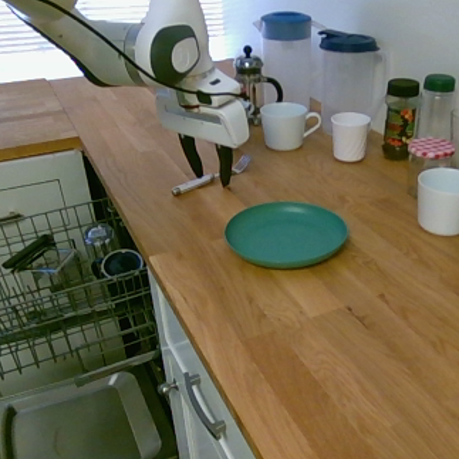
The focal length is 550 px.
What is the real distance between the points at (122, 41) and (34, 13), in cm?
18.1
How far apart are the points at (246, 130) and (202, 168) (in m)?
0.173
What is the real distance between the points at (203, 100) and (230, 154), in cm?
12.5
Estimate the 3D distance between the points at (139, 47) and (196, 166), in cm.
30.7
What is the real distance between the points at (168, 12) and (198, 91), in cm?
12.9
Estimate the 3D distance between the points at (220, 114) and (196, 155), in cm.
16.9
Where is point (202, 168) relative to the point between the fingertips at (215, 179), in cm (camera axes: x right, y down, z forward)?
-2.7, -2.5, 1.3
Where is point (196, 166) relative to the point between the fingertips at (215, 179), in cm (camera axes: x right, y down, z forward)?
-3.6, -2.5, 0.0
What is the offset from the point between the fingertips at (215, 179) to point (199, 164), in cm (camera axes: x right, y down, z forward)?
-3.1, -3.1, 0.3
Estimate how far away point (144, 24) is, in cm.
80.4
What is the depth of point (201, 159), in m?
1.075
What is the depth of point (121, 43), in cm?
80.5
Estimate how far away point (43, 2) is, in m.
0.611
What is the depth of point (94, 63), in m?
0.829
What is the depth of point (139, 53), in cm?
79.4
